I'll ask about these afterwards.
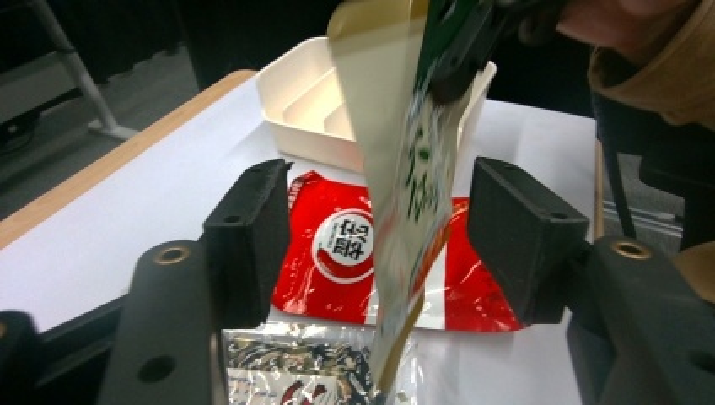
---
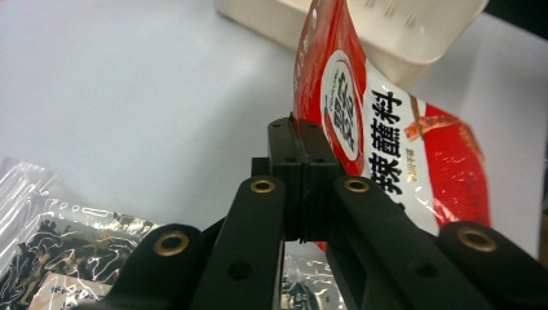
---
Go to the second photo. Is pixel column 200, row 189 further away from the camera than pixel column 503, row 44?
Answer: nope
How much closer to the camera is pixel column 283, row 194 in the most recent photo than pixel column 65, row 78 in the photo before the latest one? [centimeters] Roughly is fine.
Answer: 146 centimetres
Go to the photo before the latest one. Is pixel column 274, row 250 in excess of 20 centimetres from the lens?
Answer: nope
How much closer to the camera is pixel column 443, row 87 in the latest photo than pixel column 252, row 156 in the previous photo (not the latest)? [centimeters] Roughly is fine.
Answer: 17 centimetres
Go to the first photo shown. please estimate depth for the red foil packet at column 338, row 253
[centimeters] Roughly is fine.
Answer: about 32 centimetres
